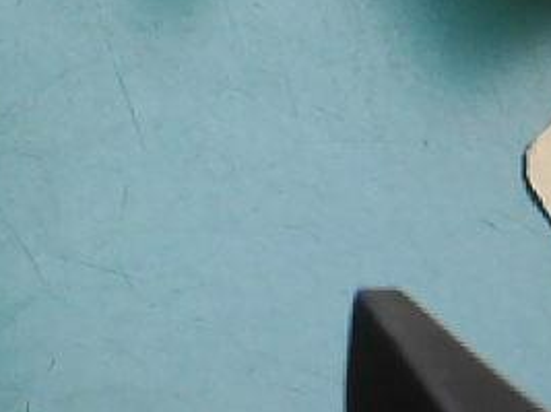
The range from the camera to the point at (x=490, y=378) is 0.100 m.
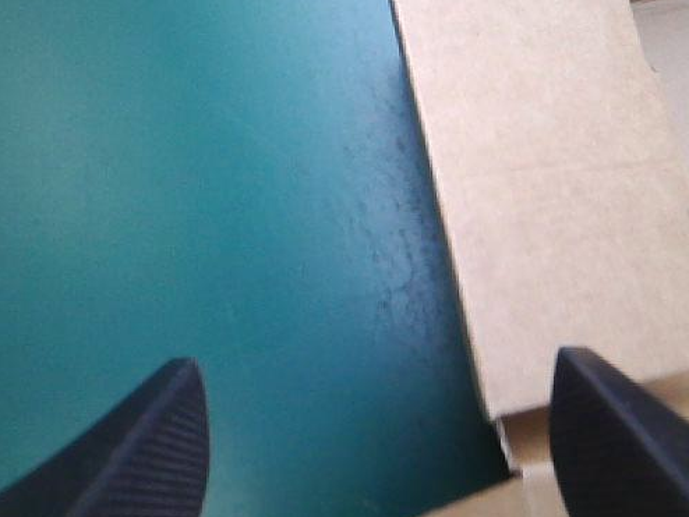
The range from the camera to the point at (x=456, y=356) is 0.336 m.
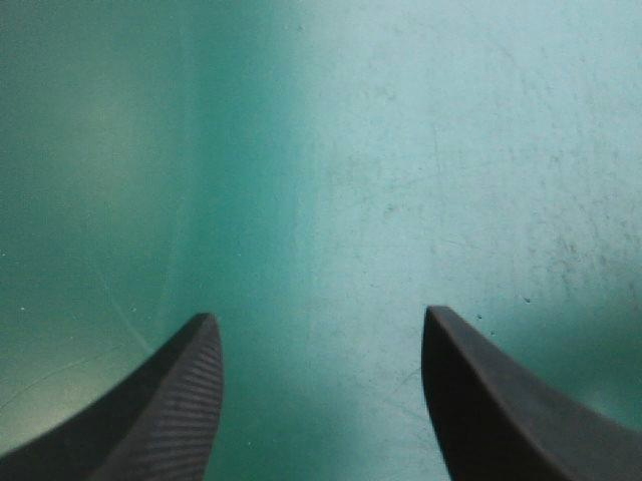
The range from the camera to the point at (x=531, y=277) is 0.289 m.
